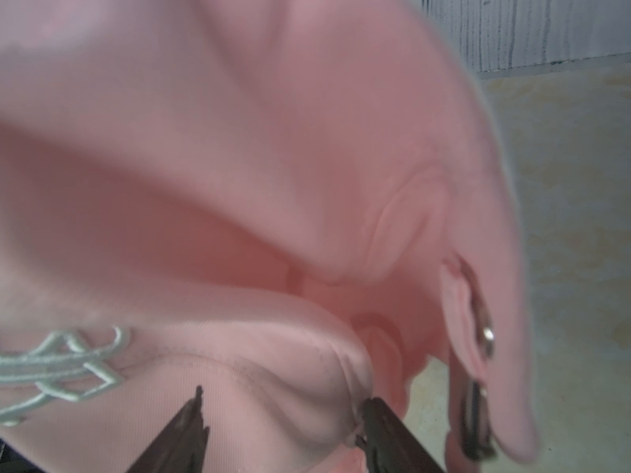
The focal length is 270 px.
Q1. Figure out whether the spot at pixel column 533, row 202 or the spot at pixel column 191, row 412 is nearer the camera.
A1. The spot at pixel column 191, row 412.

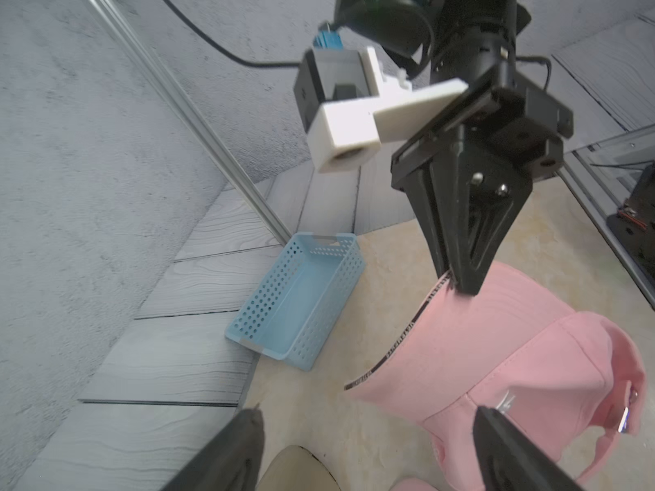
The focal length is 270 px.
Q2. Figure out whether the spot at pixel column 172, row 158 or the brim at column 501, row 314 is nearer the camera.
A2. The brim at column 501, row 314.

